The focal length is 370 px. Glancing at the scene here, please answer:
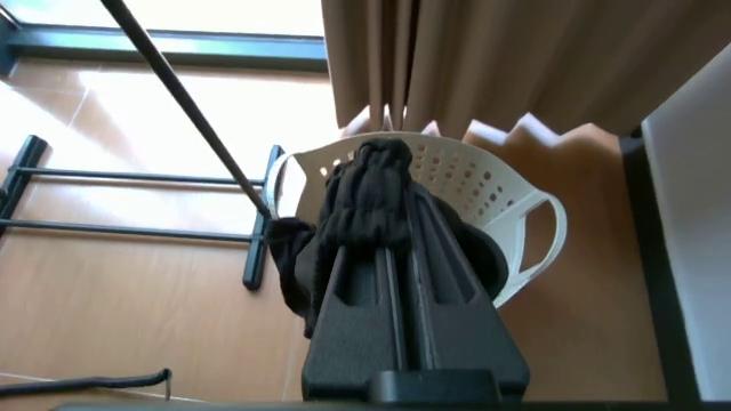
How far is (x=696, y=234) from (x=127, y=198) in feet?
4.591

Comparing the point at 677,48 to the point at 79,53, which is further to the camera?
the point at 79,53

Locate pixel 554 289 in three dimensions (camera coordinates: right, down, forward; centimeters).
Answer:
(46.0, 20.0, 87.5)

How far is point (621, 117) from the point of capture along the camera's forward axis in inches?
37.31

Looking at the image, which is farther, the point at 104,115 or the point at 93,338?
the point at 104,115

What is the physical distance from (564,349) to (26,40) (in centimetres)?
186.5

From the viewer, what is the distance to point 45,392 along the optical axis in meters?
0.802

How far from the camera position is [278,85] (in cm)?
116.2

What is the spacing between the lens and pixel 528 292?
0.878 meters

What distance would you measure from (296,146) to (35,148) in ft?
2.619

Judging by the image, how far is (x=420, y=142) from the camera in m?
0.733

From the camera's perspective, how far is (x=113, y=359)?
2.791 feet

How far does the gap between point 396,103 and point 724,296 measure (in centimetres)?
77.7

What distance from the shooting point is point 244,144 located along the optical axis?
108.0 centimetres

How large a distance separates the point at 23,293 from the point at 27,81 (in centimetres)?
76.5

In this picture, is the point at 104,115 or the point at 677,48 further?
the point at 104,115

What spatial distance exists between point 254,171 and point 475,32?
66.5 cm

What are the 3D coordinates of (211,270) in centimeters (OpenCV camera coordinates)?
(-38.2, 16.2, 92.8)

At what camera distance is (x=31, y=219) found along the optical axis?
102.3cm

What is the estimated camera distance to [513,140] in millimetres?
1068

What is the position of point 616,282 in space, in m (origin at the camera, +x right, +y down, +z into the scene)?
(0.611, 0.185, 0.876)
